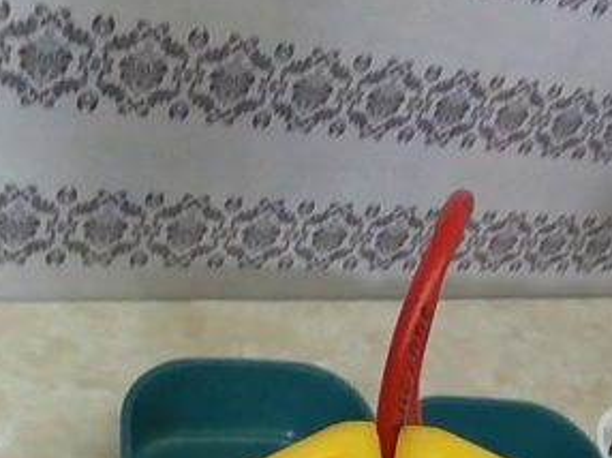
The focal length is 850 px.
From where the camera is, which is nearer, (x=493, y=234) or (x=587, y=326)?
(x=493, y=234)

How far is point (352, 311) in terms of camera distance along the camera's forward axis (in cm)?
74.2

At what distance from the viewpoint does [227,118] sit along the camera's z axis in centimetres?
58.9

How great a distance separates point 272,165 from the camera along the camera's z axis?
0.63 m

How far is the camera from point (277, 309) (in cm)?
71.6

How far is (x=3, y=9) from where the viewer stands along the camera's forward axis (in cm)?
49.2

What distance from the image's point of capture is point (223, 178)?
2.046 ft

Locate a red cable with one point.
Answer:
[418,298]

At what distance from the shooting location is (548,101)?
2.197ft

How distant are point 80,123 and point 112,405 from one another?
19.2 cm

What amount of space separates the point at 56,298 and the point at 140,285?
6.1cm

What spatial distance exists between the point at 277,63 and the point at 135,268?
0.646 feet

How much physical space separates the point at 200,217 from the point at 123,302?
0.309ft

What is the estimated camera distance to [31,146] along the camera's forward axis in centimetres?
55.8

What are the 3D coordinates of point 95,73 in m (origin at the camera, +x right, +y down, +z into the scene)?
(-0.132, -0.098, 0.537)

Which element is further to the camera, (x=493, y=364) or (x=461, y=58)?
(x=493, y=364)

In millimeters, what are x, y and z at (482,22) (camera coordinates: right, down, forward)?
(129, -151, 597)
